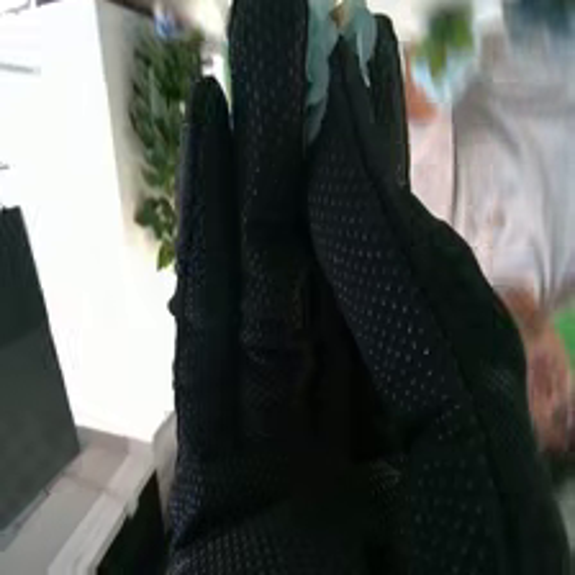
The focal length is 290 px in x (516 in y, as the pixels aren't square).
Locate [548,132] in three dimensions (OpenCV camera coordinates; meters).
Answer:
(0.494, -0.165, 0.551)

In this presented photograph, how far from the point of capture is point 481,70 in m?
0.545

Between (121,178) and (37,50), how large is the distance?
626 mm

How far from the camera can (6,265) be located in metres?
0.559

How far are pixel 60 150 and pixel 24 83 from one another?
0.289 meters

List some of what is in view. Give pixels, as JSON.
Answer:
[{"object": "pale flower", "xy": [319, 68]}]

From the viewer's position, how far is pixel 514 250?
0.626m

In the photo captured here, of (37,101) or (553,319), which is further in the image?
(37,101)

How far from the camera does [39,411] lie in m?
0.583

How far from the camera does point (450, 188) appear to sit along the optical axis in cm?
59.6

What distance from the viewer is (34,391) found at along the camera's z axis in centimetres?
57.9

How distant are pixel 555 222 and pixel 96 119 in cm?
238.4

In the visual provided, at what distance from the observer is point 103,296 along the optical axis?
2.250 m

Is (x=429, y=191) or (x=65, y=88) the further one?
(x=65, y=88)

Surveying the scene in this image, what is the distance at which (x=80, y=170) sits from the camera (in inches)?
80.37

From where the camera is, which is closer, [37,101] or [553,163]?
[553,163]

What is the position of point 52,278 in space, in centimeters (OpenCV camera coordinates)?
(-184.7, -3.1, 223.3)

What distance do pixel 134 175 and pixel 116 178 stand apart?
25.2cm
